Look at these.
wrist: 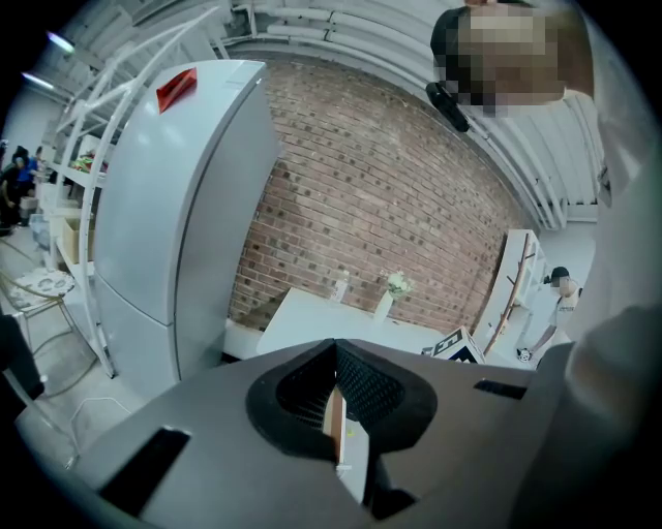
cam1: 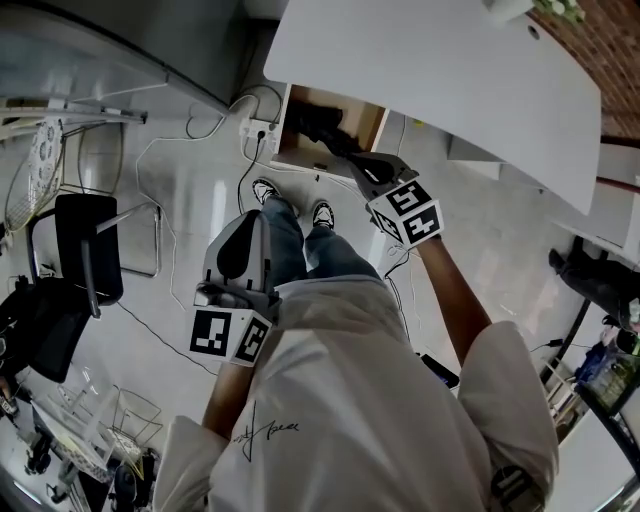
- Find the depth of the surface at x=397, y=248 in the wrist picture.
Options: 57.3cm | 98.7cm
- 98.7cm
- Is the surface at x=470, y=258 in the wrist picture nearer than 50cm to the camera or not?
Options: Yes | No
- No
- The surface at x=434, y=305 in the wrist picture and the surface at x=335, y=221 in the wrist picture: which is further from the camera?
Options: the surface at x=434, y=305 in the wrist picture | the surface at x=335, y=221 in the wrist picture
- the surface at x=434, y=305 in the wrist picture
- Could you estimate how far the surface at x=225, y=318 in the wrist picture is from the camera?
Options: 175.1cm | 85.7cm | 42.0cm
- 85.7cm
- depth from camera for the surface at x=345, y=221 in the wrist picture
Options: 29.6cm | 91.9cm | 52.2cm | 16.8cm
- 91.9cm
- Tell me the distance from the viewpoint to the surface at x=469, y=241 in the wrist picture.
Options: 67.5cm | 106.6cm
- 106.6cm
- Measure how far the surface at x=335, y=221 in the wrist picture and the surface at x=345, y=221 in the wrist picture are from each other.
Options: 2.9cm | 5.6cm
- 5.6cm
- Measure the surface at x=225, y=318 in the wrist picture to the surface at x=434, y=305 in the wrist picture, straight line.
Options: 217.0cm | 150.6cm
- 150.6cm
